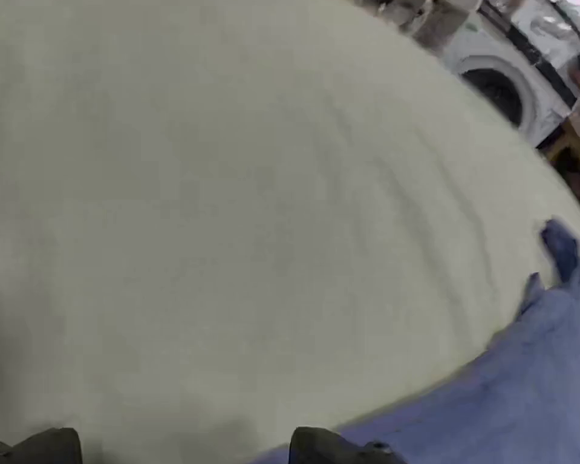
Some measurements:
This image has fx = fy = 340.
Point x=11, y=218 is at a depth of 10.8 cm.
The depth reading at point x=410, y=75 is 49.7 cm.
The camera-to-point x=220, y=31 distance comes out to 27.7 cm.
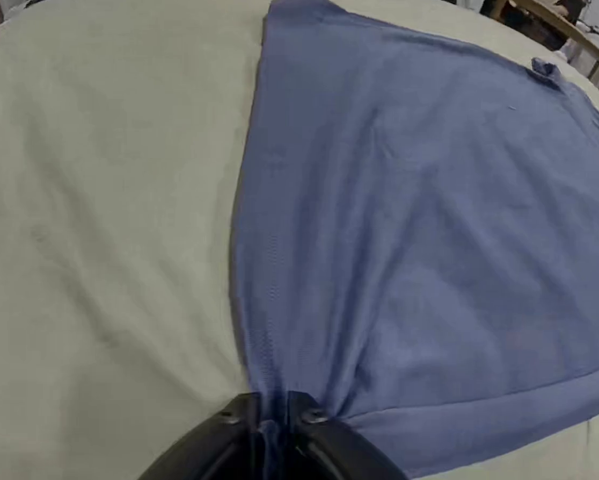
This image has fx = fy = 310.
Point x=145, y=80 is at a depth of 19.9 cm.
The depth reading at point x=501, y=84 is 30.3 cm.
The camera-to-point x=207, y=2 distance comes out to 32.8 cm.
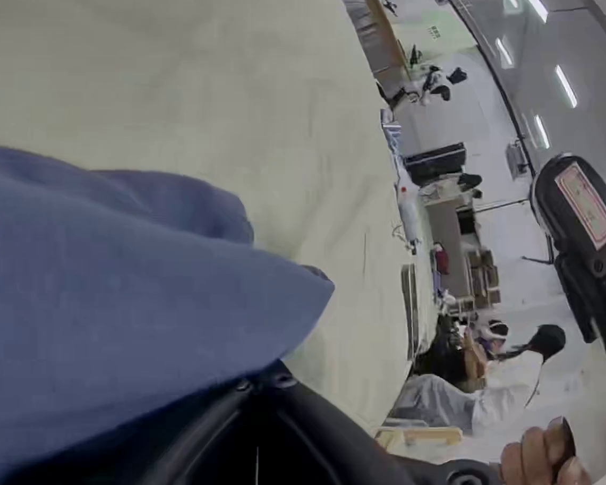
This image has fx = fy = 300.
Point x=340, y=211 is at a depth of 27.1 cm.
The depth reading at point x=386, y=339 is 35.2 cm.
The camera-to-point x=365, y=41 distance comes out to 407.0 cm.
